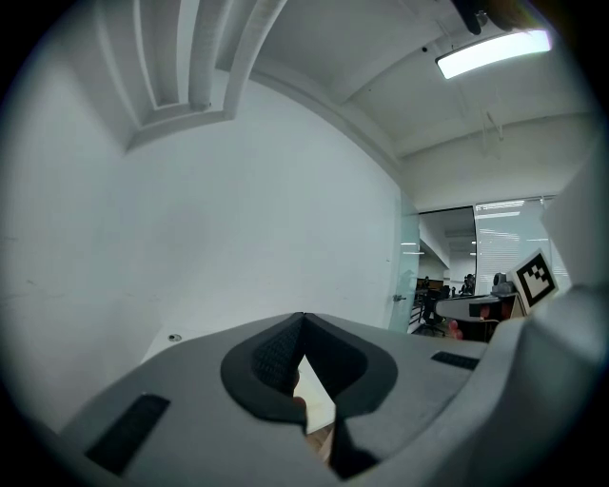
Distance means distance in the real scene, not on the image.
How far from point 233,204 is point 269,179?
274mm

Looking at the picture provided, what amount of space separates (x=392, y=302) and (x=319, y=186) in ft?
5.08

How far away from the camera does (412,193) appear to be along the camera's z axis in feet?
6.80

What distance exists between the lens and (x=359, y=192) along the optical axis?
1276mm

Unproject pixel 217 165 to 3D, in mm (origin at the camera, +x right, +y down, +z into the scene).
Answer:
(-484, -428, 663)

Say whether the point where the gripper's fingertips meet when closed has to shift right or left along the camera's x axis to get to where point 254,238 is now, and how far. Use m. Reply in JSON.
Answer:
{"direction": "left", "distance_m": 0.292}

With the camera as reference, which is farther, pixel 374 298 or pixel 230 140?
pixel 374 298

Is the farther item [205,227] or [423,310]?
[423,310]

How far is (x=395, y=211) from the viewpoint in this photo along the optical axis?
1.68 m

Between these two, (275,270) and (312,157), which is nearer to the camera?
(275,270)

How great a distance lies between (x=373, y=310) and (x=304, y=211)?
1248 millimetres

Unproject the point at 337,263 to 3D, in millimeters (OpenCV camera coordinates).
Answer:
(248, 160, 1094)

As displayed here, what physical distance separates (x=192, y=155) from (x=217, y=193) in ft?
0.89

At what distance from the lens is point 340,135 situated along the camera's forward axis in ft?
3.91

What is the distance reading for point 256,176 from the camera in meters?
0.78

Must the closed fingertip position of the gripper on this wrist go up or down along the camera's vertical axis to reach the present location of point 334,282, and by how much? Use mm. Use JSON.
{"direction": "down", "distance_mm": 245}

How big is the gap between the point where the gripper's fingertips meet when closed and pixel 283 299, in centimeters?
81.0

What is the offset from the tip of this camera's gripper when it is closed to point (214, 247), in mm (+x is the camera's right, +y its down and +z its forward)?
(-471, -31, 553)

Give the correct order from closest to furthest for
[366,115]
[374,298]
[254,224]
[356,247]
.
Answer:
1. [254,224]
2. [356,247]
3. [374,298]
4. [366,115]

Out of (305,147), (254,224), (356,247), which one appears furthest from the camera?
(356,247)

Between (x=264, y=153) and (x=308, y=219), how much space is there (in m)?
0.52

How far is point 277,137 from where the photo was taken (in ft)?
2.79

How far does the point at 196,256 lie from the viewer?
61.4cm

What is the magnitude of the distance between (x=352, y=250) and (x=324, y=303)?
1.646ft

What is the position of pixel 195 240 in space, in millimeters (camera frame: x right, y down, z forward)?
(-546, -17, 614)

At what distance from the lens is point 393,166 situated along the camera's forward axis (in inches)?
79.64

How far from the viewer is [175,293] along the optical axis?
546 millimetres
